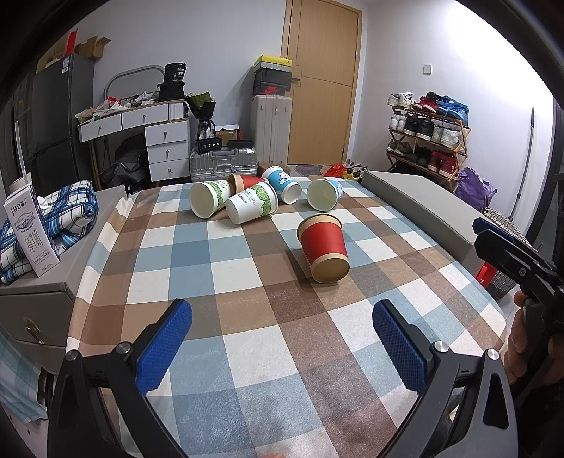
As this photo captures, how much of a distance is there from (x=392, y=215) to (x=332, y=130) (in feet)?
6.729

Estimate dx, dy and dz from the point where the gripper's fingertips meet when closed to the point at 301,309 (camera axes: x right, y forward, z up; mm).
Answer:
(24, 121, -48)

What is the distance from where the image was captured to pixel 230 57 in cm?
140.8

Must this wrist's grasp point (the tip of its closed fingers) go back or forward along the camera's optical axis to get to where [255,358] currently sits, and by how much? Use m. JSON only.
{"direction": "forward", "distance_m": 0.064}

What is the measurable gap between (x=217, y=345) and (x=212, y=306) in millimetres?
54

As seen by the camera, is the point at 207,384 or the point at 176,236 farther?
the point at 176,236

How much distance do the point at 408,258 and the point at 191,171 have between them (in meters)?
1.409

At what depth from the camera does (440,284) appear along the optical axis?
0.986 feet

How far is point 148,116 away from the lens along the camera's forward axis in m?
1.170

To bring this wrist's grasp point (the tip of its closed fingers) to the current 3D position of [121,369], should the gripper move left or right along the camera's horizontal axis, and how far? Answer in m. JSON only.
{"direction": "left", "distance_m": 0.055}

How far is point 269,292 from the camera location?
0.891 feet

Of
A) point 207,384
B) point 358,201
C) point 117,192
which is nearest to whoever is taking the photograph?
point 207,384

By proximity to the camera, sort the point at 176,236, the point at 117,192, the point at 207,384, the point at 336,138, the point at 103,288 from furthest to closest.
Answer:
the point at 336,138 > the point at 117,192 > the point at 176,236 > the point at 103,288 > the point at 207,384

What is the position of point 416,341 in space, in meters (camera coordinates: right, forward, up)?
(0.053, 0.068, -0.040)

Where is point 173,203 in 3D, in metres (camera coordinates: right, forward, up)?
(-0.251, 0.455, 0.086)

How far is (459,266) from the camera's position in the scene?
34.3cm

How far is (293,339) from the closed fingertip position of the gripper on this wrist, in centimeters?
11.3

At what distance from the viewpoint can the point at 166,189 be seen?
0.522m

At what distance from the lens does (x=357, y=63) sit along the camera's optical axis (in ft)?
5.659

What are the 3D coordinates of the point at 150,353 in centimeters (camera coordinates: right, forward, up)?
(-5.0, 6.3, -4.3)

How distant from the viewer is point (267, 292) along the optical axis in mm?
271

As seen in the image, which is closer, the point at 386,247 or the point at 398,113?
the point at 386,247

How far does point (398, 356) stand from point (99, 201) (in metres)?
0.556

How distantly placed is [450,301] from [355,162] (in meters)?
2.420

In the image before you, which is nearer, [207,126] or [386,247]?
[386,247]

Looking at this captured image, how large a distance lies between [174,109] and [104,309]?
5.236 ft

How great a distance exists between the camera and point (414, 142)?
1333mm
